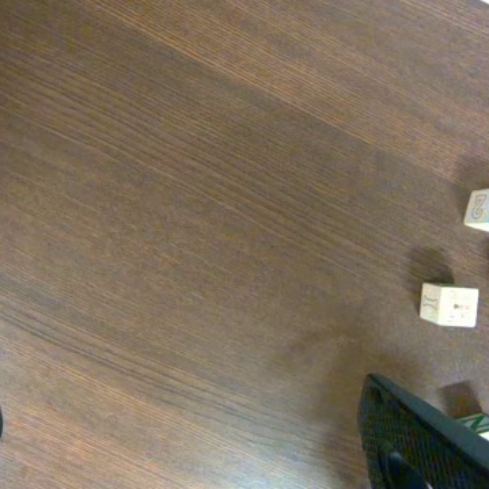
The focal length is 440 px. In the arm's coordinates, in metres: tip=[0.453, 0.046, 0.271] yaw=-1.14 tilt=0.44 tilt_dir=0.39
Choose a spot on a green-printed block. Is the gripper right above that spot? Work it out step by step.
Green-printed block: at (488, 421)
Spot straight below the gripper: (176, 281)
Gap right in the picture: about 0.261 m
Gap up in the picture: about -0.114 m
Picture right, in the arm's axes = (cos(yaw), sin(yaw)) = (cos(-1.14), sin(-1.14)) = (0.418, -0.909)
Picture up, in the arm's axes = (-sin(yaw), cos(yaw)) = (0.909, 0.418)
Move = gap right * picture right + gap up * picture up = 0.261 * (0.418, -0.909) + (-0.114) * (0.909, 0.418) = (0.005, -0.285) m
New position = tip + move = (0.453, 0.046) + (0.005, -0.285) = (0.458, -0.239) m
Length of the move = sqrt(0.005^2 + (-0.285)^2) = 0.285 m
Lined up (within 0.02 m)? 0.285 >= 0.02, so no
